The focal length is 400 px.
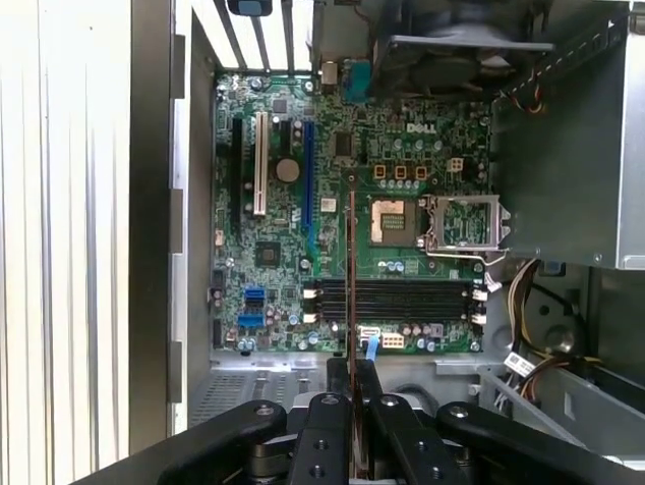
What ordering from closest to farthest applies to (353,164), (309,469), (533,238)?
(309,469) < (533,238) < (353,164)

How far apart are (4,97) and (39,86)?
0.032 meters

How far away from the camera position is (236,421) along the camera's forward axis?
0.103 m

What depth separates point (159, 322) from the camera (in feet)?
0.650

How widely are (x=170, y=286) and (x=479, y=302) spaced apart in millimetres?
269

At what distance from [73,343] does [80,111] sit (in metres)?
0.210

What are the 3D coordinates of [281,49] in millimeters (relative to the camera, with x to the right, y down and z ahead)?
(-31, -147, 306)

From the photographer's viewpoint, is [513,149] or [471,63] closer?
[471,63]

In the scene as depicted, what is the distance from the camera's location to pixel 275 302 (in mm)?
358

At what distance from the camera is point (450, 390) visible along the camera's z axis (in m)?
0.382

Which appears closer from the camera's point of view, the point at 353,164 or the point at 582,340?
the point at 353,164

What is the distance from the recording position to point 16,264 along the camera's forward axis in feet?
1.202

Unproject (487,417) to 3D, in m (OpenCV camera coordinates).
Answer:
(0.044, 0.046, 0.105)

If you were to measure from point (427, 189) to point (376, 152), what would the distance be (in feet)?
0.184

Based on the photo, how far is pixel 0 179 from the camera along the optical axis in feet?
1.171

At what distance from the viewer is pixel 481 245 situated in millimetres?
344

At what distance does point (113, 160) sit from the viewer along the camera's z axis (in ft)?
1.172

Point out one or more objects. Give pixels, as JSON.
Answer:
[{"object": "ram", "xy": [351, 263]}]
